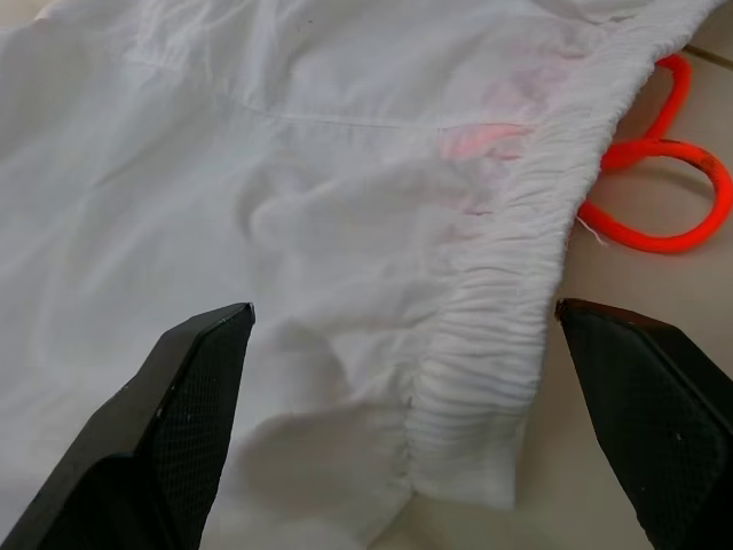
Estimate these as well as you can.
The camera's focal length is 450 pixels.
In this image, pixel (x=488, y=249) is behind pixel (x=694, y=371) by roughly 3.9 cm.
Looking through the camera, pixel (x=226, y=59) is about 18.5 cm away.
In the real scene, pixel (x=488, y=249) and pixel (x=682, y=163) are separated by 7.5 cm, point to point.
The depth of pixel (x=282, y=120) is 16.4 cm.
Of pixel (x=85, y=119) and pixel (x=499, y=273), the one sitting further away is pixel (x=85, y=119).
Measured from the camera, pixel (x=682, y=163) is 13.0 cm away.
The Euclidean distance from pixel (x=499, y=273) to pixel (x=226, y=59) measures 15.1 cm.
